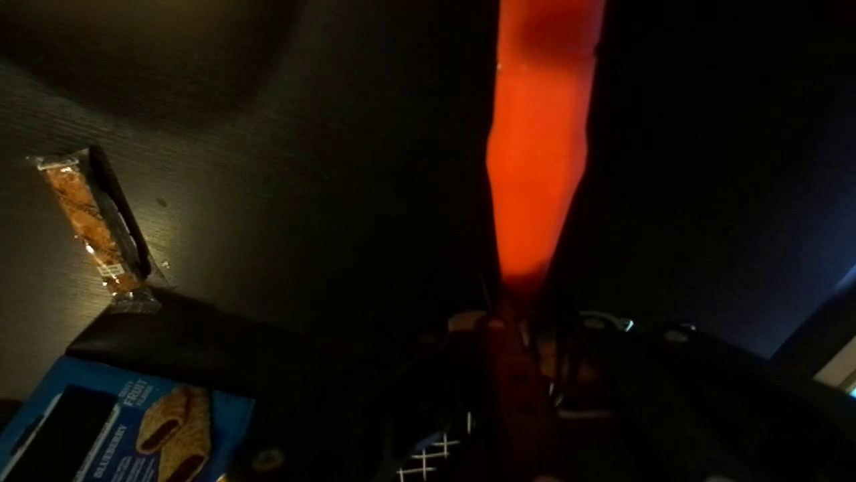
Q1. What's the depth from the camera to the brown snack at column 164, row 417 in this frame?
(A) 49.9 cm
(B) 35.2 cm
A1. A

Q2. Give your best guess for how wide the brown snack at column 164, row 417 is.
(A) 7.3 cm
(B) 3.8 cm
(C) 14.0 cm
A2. B

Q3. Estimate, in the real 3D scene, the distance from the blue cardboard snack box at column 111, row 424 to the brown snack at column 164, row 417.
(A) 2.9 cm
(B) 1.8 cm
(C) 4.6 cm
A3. C

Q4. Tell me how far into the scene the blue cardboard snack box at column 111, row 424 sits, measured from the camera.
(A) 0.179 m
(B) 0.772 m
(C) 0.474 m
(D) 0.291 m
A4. C

